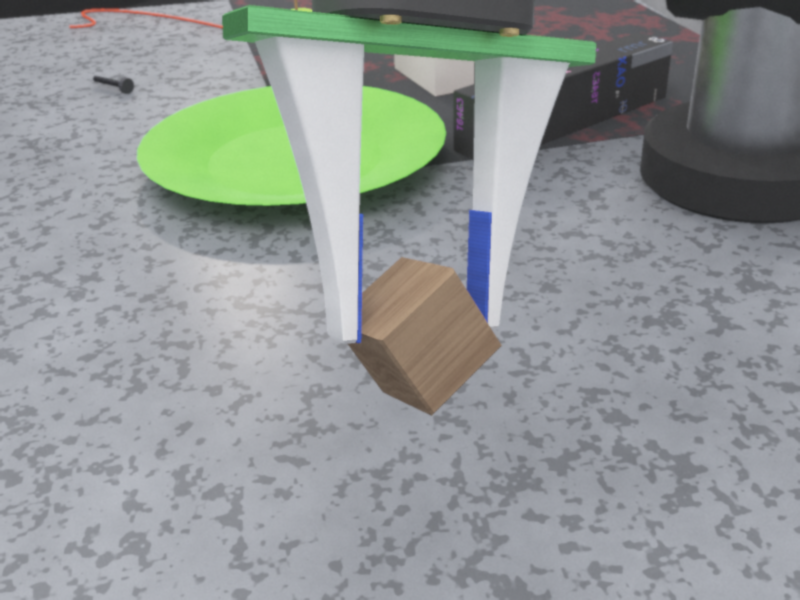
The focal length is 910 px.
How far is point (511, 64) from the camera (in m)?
0.236
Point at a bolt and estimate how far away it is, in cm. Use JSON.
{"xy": [122, 85], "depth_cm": 79.4}
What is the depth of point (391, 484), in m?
0.384
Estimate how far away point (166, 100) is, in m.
0.787
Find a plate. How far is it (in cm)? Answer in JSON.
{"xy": [258, 152], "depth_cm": 67.3}
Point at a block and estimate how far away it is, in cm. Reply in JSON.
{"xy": [422, 334], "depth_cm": 22.6}
